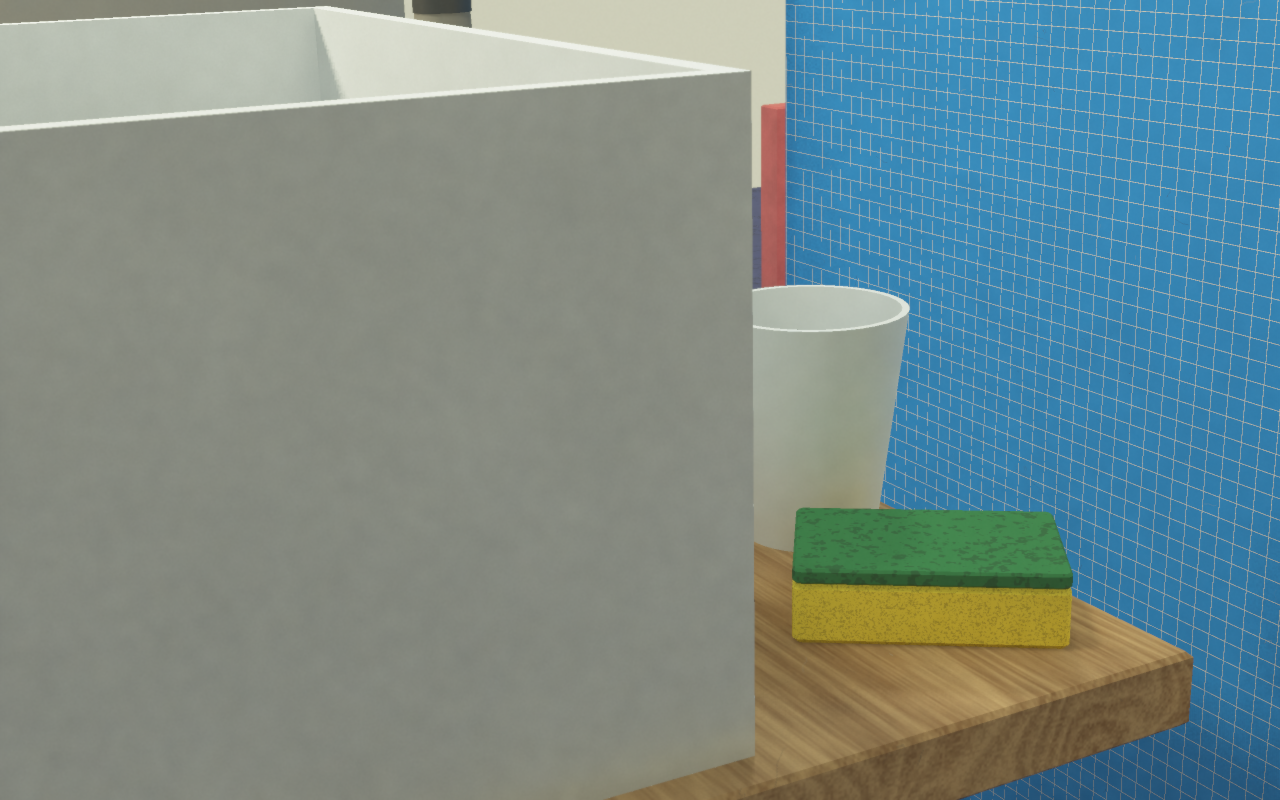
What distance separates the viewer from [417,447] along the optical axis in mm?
465

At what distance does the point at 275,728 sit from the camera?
466 mm

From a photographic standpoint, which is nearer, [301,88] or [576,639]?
[576,639]

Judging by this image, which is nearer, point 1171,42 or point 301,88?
point 301,88

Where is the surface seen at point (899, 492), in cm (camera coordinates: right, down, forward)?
(21.2, 7.5, 137.5)

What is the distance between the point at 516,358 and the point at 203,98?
39.2 centimetres

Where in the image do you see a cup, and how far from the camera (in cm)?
(821,400), 68.5 cm

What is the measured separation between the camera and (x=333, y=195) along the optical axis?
43.6 cm

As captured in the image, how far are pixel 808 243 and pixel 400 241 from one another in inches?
39.84

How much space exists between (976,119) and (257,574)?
0.875 meters

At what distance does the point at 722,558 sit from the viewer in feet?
1.715

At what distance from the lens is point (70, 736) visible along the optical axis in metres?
0.439

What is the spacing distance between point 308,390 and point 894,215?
932mm

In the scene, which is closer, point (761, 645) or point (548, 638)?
point (548, 638)

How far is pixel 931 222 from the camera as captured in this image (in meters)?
1.281

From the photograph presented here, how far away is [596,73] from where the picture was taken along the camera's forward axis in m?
0.552

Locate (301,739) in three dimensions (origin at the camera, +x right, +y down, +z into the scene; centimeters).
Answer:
(-9.5, 9.5, 47.0)

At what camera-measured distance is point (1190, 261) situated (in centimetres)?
105.7
